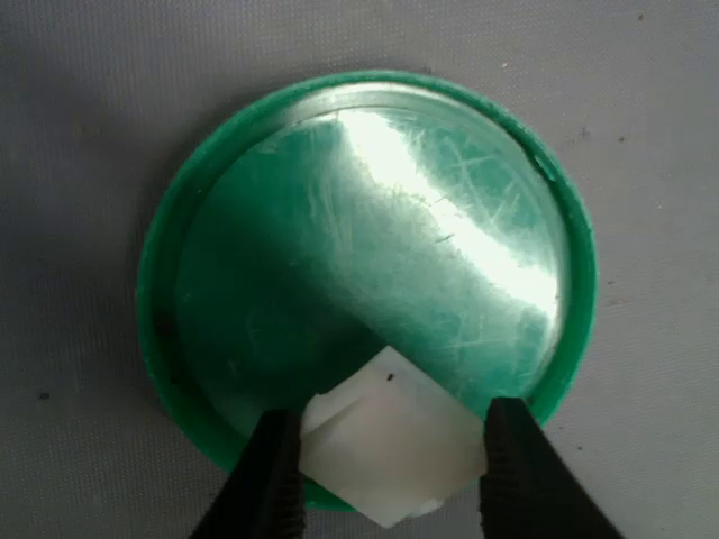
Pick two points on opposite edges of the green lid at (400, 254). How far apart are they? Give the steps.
Actual size ≈ 8.7 cm
Opposite edges: (137, 293), (590, 227)
Size in the image = √((590 - 137)² + (293 - 227)²) = 458 px
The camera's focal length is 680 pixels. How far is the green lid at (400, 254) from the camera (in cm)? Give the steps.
Depth = focal length · actual size / size in the image = 680 · 8.7 / 458 = 12.9 cm
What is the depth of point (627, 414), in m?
0.154
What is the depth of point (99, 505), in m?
0.142
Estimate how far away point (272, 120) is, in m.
0.122
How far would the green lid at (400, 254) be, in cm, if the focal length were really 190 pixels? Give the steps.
Depth = focal length · actual size / size in the image = 190 · 8.7 / 458 = 3.6 cm
